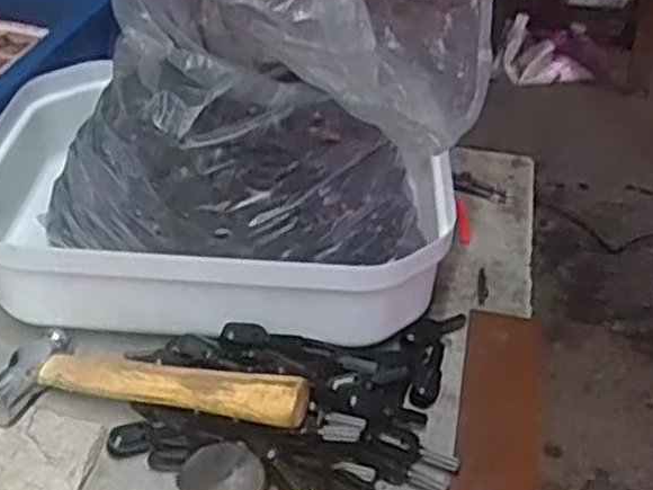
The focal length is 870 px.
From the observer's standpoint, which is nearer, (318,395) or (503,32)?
(318,395)

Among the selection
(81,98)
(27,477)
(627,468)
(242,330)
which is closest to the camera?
(27,477)

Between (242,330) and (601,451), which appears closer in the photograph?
(242,330)

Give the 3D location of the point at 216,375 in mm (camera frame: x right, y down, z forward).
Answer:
(-52, 62, 415)

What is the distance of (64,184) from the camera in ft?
1.63

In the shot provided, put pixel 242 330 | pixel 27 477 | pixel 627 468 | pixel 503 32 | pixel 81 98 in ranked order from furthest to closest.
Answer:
1. pixel 503 32
2. pixel 627 468
3. pixel 81 98
4. pixel 242 330
5. pixel 27 477

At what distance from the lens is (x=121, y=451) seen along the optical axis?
1.349 ft

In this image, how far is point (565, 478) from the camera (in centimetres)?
126.9

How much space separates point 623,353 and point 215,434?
123.5cm

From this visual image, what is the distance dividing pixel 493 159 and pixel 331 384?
0.29 metres

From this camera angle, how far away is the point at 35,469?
0.40m

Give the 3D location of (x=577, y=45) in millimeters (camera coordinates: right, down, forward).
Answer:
(745, -594, 2649)

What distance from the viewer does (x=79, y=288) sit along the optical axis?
44.9 cm

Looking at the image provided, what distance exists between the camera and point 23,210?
0.57 meters

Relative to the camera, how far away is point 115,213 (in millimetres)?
455

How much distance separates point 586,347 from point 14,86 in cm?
119.6

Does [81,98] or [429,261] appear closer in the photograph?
[429,261]

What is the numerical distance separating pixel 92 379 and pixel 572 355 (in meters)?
1.19

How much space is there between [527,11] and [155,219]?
7.952 ft

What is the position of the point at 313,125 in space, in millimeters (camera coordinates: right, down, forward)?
(-7, -60, 441)

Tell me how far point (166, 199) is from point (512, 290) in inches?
8.99

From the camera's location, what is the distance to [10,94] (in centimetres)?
52.8

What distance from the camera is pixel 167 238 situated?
0.44 meters
